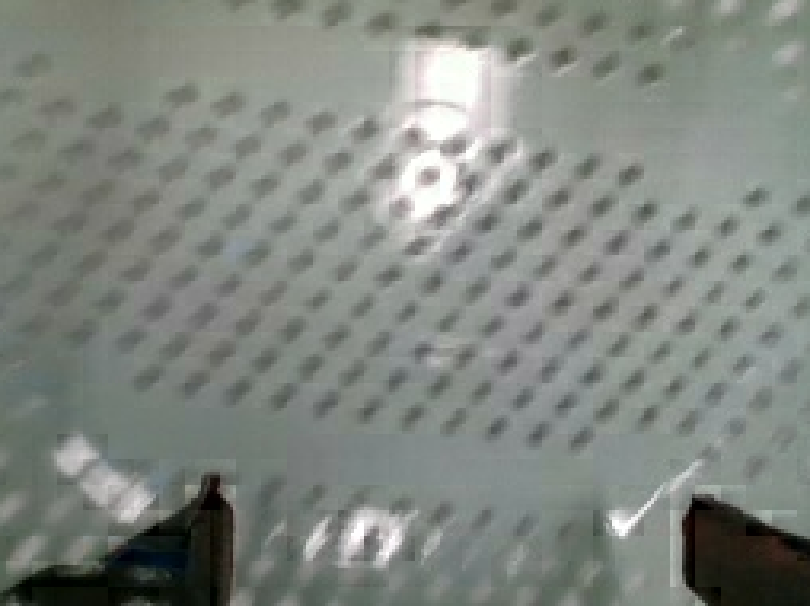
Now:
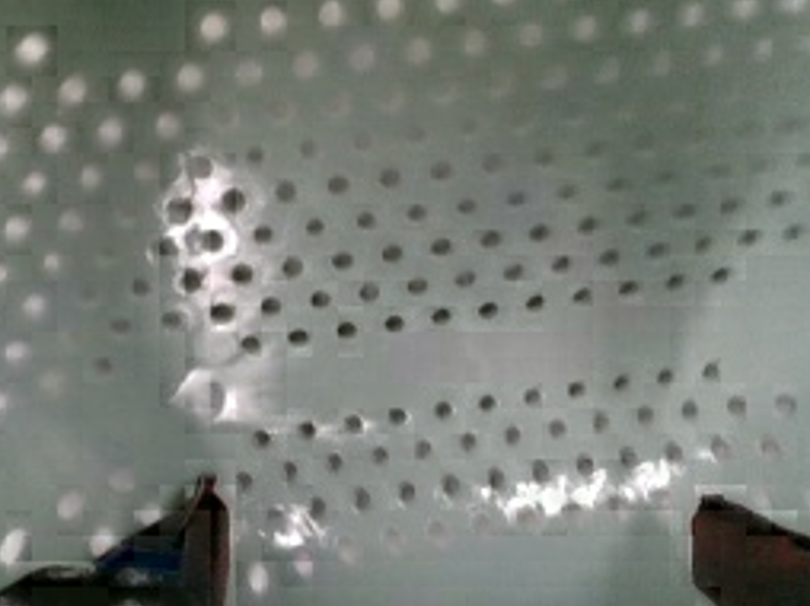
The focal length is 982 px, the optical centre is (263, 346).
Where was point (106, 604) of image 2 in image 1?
on the gripper
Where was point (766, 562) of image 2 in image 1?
on the gripper
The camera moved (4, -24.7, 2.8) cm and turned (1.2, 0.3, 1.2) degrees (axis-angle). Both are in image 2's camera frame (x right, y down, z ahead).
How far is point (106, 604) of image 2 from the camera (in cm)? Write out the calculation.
Match in image 1: it moves with the camera, so can't triangulate
Estimated depth ≈ 11.6 cm
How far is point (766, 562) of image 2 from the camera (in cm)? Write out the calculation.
Match in image 1: it moves with the camera, so can't triangulate
Estimated depth ≈ 14.8 cm
